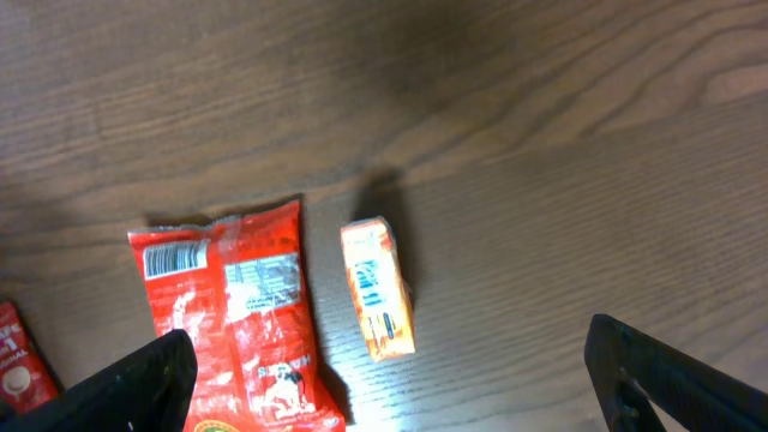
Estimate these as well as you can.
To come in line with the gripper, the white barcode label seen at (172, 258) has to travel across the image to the right.
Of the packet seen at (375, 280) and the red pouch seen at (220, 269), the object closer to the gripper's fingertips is the packet.
